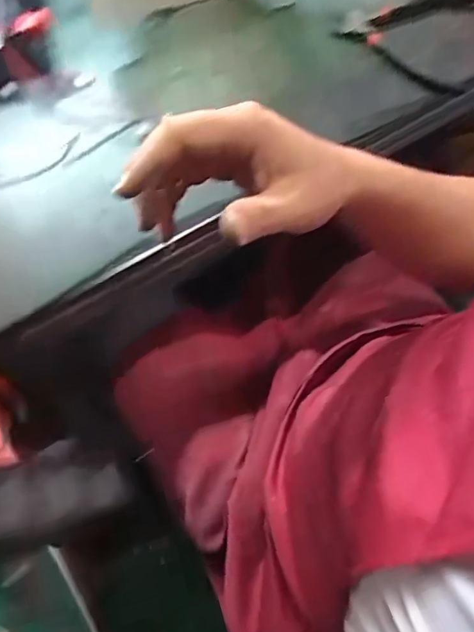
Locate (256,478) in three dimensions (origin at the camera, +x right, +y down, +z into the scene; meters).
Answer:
(0.020, 0.166, 0.481)

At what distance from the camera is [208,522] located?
0.51 metres

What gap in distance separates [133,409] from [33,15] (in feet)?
1.26

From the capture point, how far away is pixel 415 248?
0.43 meters

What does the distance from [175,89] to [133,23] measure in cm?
8.2

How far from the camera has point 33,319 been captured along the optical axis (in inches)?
17.72

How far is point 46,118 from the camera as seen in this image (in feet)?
1.70

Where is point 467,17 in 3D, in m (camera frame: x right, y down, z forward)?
(0.258, -0.327, 0.579)

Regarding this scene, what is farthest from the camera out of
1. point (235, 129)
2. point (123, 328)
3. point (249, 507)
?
point (123, 328)

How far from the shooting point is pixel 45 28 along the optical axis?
19.92 inches

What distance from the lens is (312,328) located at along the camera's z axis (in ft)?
1.92

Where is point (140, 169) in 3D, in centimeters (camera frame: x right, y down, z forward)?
(-5.2, -7.8, 28.4)

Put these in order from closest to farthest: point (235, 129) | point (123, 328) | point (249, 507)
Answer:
point (235, 129), point (249, 507), point (123, 328)

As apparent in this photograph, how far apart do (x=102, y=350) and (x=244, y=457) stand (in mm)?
190

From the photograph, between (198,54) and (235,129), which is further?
(198,54)

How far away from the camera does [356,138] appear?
0.52 meters

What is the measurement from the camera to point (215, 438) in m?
0.53

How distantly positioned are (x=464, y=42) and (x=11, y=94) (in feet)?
1.58

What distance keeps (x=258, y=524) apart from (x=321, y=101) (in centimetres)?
44.2

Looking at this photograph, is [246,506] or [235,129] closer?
[235,129]

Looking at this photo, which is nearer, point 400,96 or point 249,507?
point 249,507

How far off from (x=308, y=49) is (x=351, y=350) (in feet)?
1.06

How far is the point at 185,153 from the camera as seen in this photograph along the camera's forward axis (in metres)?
0.29
